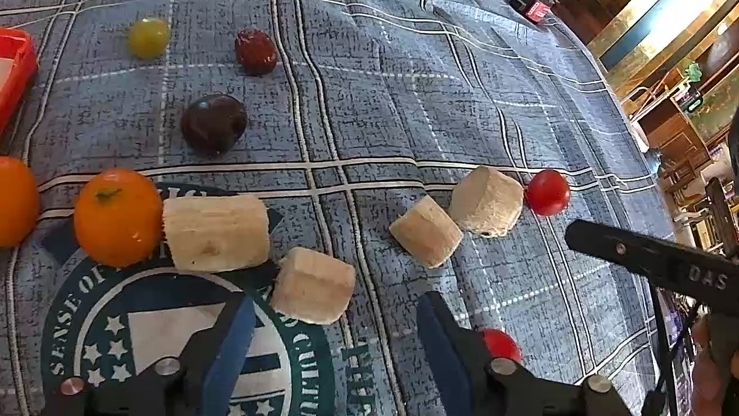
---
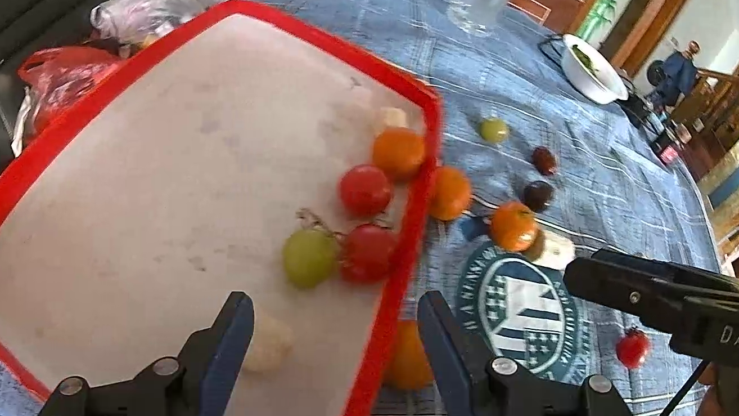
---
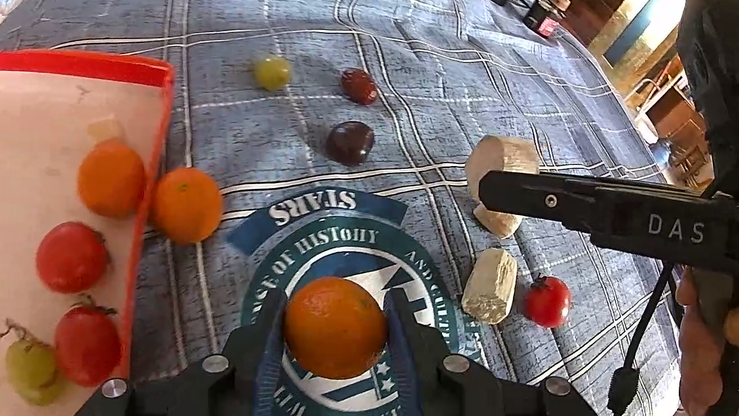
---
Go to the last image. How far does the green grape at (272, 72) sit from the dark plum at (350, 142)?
7.4 cm.
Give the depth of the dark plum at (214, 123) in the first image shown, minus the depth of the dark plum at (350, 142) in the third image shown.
-6.2 cm.
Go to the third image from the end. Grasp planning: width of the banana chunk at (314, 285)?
2.7 cm.
